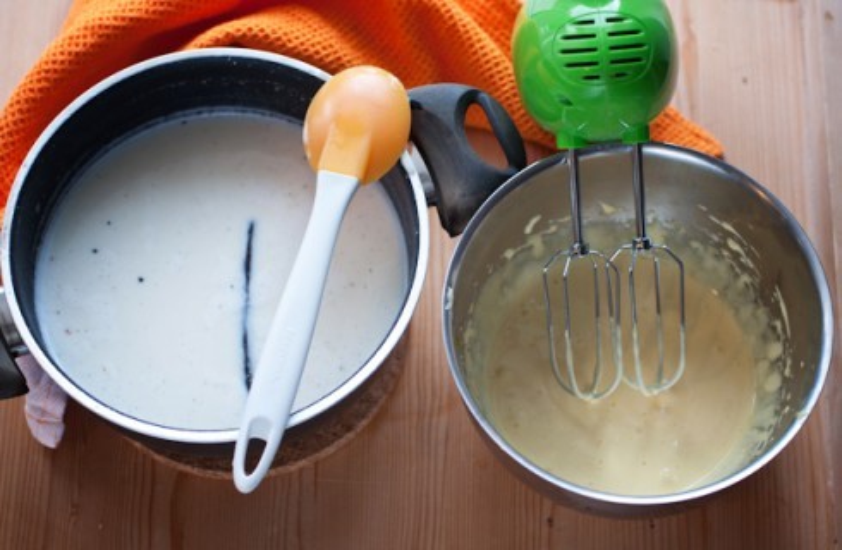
(1) What distance is the black pan handle at (457,152) from the camera at? A rough figure will do.
Solution: 830 millimeters.
(2) Find the distance between the stainless steel mixing bowl at (698,217) and the metal beater at (600,306). A rough figure will do.
Solution: It comes to 76 millimeters.
(3) Checking: how far is the white spatula handle at (292,332) from my camera right now? A rough figure will do.
Solution: 758 millimeters, roughly.
